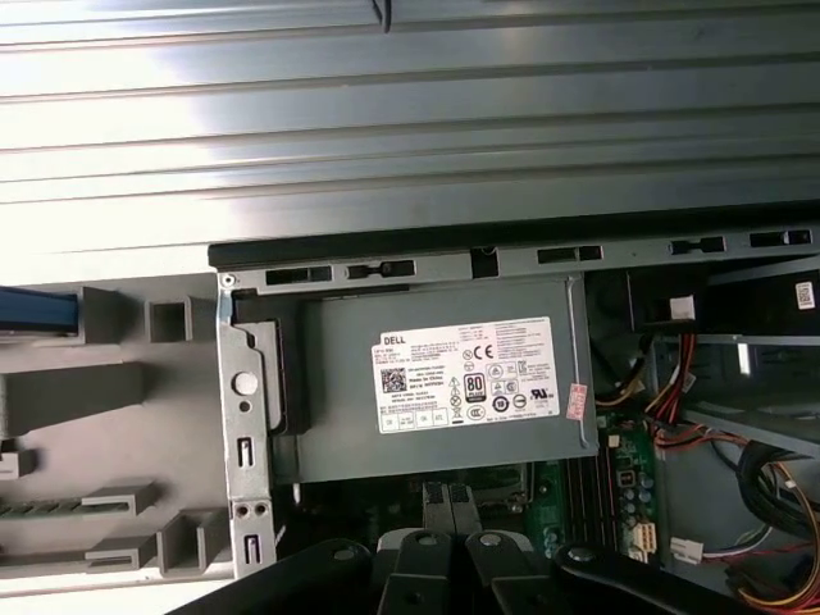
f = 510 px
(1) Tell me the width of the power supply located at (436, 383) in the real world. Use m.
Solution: 0.077 meters
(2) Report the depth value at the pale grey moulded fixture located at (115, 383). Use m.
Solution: 0.328 meters
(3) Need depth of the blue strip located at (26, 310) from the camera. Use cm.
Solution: 28.3 centimeters
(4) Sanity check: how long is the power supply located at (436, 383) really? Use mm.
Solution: 121 millimeters
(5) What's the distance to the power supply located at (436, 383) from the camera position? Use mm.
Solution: 217 millimeters
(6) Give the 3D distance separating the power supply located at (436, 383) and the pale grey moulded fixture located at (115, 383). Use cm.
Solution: 23.3 centimeters
